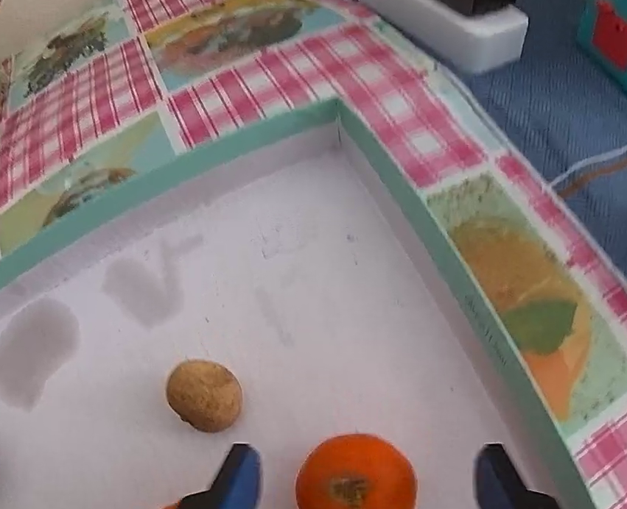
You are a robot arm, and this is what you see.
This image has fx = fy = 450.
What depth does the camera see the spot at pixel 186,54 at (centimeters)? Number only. 26.1
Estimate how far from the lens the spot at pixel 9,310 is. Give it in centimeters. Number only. 19.1
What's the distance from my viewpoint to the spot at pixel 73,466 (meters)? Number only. 0.151
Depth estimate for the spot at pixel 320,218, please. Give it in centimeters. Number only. 19.0
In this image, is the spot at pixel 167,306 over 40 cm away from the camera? Nope
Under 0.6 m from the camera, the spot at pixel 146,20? Yep
